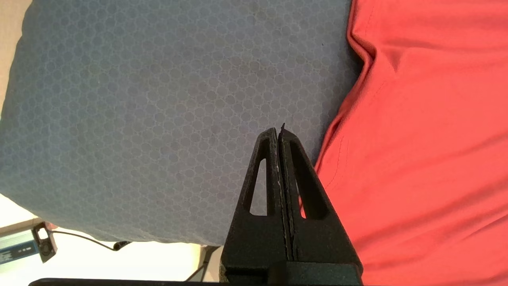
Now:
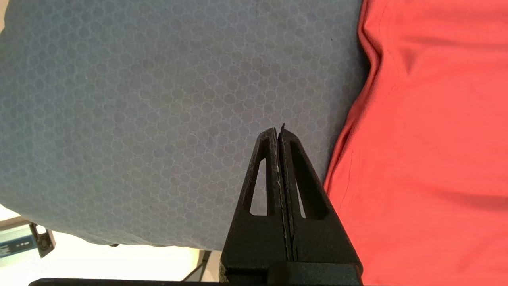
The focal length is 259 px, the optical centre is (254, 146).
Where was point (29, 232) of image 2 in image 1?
[31, 238]
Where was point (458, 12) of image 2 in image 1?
[438, 19]
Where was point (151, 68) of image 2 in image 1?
[158, 72]
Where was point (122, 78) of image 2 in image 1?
[132, 82]
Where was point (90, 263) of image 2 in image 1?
[92, 268]
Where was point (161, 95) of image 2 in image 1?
[167, 97]
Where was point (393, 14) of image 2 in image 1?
[378, 21]
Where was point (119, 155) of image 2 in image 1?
[128, 153]
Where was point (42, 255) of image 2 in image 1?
[44, 260]
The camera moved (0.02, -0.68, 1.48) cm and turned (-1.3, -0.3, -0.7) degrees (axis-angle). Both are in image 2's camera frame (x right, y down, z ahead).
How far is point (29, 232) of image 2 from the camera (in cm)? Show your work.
Same point in image 1: (31, 238)
Lens distortion: small
Without the rotation = (31, 238) rotated by (1.3, 0.3, 0.7) degrees = (34, 228)
Disparity in x = 34 - 29 = 5 px, too small to triangulate
Depth ≈ 68.5 cm
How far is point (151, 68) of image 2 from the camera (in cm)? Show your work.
Same point in image 1: (158, 72)
Lens distortion: small
Without the rotation = (158, 72) rotated by (1.3, 0.3, 0.7) degrees = (160, 65)
Disparity in x = 160 - 151 = 9 px, too small to triangulate
Depth ≈ 16.6 cm
